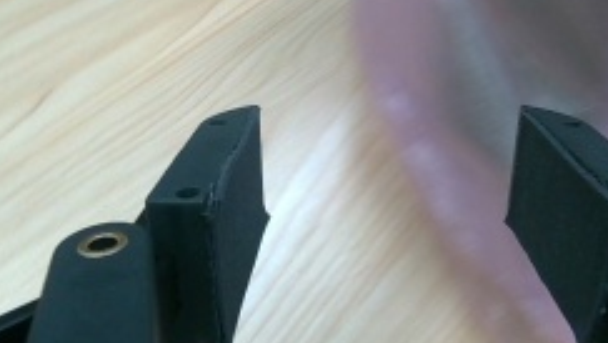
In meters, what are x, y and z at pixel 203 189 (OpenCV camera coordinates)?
(-0.014, 0.002, 0.079)

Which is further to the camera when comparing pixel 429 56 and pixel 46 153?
pixel 429 56

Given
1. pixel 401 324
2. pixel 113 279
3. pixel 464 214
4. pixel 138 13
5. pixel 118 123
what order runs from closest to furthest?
pixel 113 279
pixel 401 324
pixel 464 214
pixel 118 123
pixel 138 13

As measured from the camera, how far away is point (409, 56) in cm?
27.9

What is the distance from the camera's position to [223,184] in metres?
0.082

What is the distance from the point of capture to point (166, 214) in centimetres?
7.6

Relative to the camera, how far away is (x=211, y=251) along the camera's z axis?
78mm

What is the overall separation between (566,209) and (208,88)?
0.677 feet

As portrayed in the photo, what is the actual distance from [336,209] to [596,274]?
0.146 m

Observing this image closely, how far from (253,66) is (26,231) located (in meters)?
0.126

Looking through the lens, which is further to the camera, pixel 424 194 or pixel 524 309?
pixel 424 194

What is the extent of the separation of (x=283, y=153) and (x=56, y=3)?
0.581ft

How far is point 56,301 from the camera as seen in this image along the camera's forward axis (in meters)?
0.064

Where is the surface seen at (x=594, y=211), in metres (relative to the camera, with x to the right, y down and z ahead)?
(0.042, 0.006, 0.076)

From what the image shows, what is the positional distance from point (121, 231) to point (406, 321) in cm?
13.5

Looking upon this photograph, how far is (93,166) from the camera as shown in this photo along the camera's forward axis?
235mm

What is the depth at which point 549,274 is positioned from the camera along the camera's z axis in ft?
0.295

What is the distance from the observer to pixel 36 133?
9.78 inches

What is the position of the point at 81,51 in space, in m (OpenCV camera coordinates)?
(-0.114, -0.063, 0.287)

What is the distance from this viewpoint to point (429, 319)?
0.188 metres

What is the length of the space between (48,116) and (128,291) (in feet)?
0.715

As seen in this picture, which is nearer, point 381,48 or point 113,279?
point 113,279

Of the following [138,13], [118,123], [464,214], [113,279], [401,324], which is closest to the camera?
[113,279]
